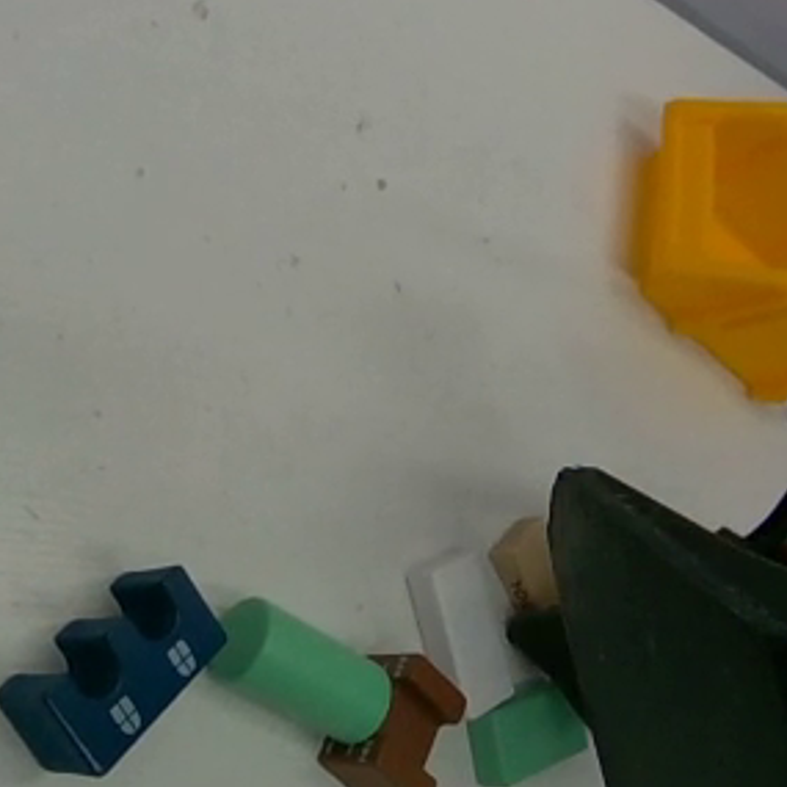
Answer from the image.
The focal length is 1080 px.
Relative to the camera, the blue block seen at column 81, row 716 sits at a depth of 28.9 centimetres.
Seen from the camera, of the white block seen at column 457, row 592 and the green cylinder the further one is the white block.
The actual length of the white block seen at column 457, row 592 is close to 6.5 centimetres.
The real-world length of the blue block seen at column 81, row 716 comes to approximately 6.4 centimetres.
